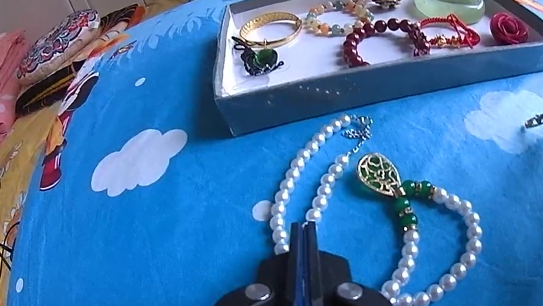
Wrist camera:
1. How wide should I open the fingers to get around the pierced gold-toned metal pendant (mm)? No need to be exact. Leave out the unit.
25
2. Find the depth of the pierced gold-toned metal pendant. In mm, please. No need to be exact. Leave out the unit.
155
